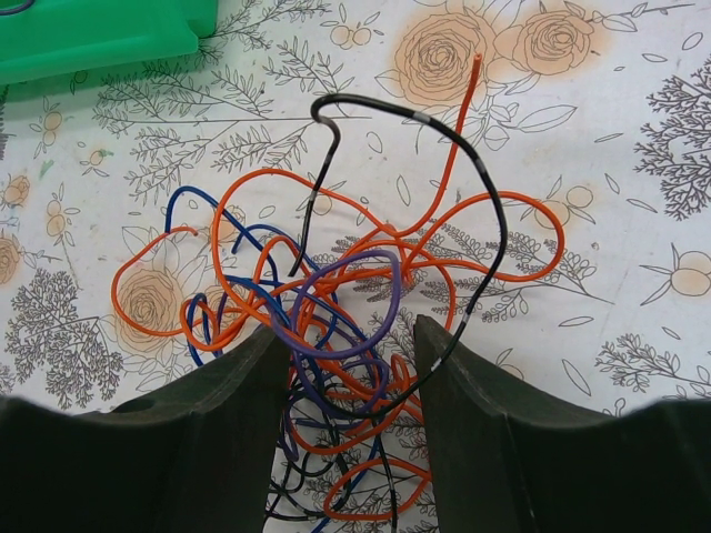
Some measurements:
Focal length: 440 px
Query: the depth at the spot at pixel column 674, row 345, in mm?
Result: 139 millimeters
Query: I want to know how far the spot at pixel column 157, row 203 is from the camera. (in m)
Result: 0.210 meters
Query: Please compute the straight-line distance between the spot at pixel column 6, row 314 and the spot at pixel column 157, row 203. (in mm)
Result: 109 millimeters
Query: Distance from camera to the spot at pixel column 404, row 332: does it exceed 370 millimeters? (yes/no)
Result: no
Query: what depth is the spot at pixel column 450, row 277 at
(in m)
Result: 0.163 meters
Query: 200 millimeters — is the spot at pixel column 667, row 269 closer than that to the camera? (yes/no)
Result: yes
